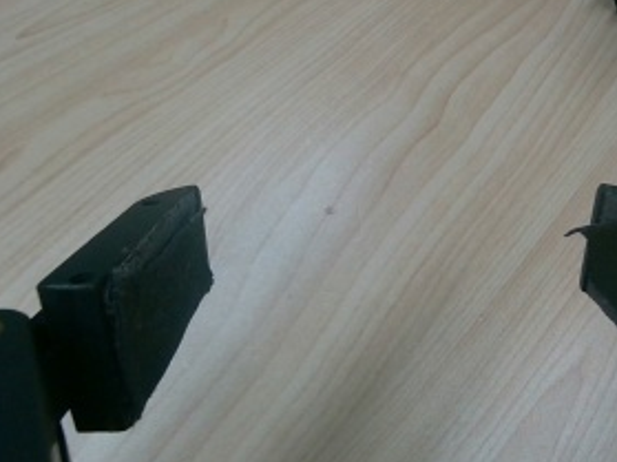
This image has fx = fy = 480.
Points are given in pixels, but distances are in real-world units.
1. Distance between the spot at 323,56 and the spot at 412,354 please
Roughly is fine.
It comes to 16 cm.
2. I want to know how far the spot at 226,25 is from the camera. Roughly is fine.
Looks like 26 cm.
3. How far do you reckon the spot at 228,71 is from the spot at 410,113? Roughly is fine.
It's about 9 cm.
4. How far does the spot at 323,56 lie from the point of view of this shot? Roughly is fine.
That's 25 cm.
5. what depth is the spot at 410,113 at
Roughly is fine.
Close to 23 cm.
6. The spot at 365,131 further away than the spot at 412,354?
Yes
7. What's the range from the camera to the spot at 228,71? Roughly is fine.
Roughly 24 cm from the viewpoint.
